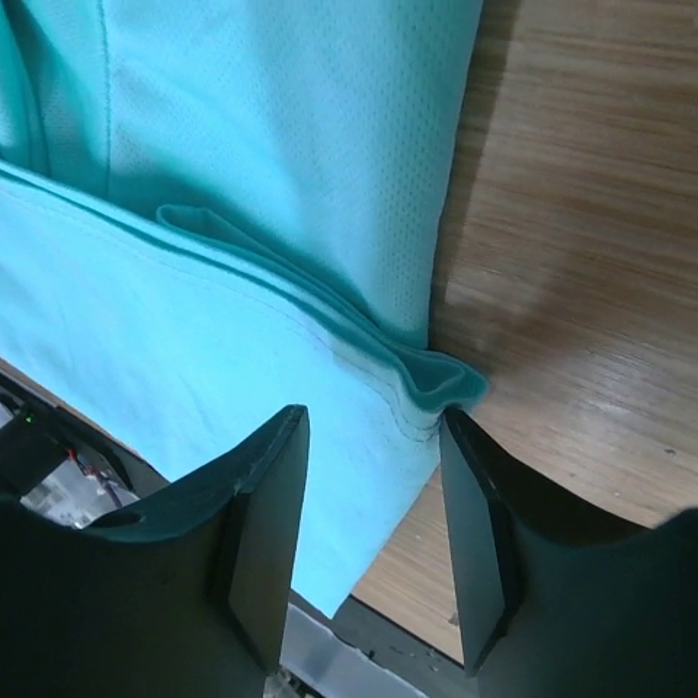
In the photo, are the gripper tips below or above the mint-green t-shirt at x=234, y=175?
Below
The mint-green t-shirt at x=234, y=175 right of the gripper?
No
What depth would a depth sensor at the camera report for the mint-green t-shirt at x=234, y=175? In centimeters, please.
14.0
